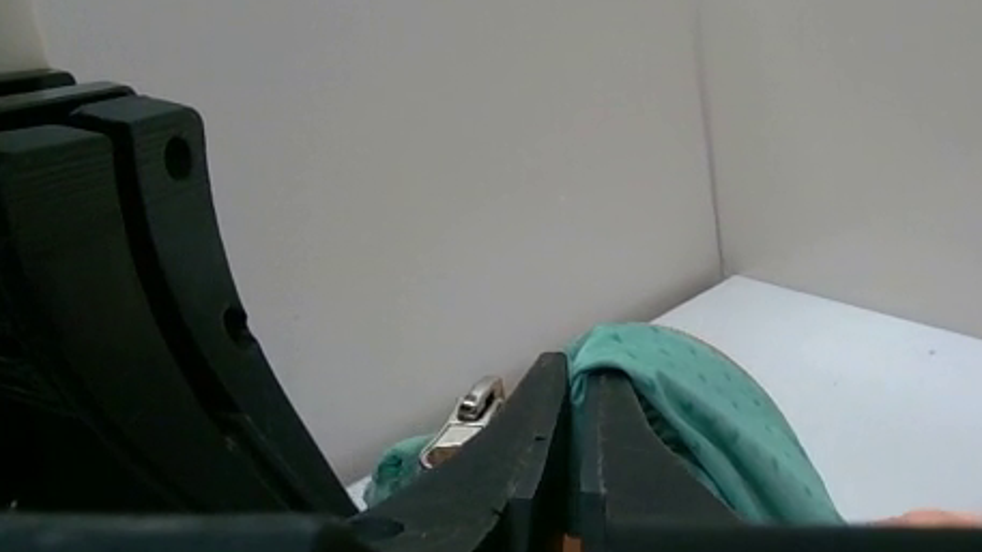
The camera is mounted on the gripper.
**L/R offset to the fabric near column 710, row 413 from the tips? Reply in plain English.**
The side-to-side move that centers the gripper on the fabric near column 710, row 413 is 2.3 centimetres right.

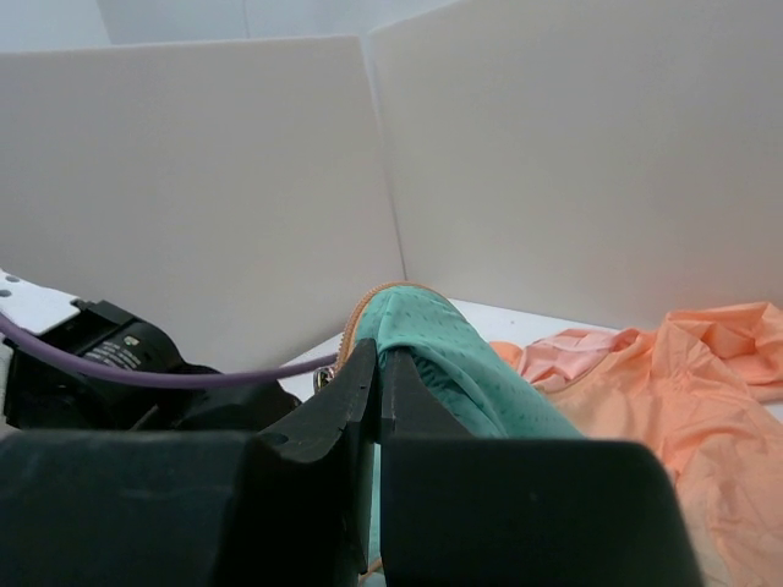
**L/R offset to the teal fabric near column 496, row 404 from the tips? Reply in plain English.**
The side-to-side move that centers the gripper on the teal fabric near column 496, row 404 is 3.6 centimetres right.

